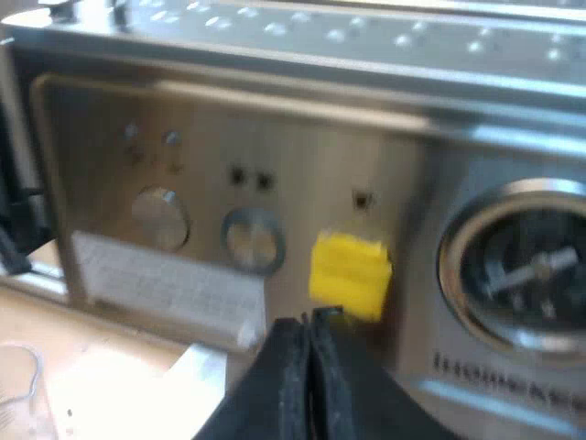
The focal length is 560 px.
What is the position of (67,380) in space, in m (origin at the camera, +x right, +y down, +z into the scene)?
(-0.192, 0.124, 0.464)

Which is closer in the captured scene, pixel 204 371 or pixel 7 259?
pixel 204 371

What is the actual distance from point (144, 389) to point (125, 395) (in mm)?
15

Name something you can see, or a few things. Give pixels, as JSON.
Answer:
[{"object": "yellow-taped button", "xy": [350, 275]}]

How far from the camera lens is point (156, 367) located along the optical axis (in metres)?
0.478

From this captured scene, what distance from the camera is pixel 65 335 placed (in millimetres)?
511

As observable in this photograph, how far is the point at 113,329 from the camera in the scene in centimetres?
51.9

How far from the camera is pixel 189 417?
0.375 meters

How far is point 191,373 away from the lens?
408 mm

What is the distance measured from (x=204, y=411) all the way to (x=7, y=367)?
0.675 feet

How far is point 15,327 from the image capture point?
51.8 centimetres

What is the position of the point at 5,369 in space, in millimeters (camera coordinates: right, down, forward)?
(-247, 117, 472)

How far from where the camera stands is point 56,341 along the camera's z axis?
50.4cm

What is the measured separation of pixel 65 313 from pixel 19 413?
0.119 m

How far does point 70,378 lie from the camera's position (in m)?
0.467

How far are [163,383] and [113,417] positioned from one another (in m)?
0.067
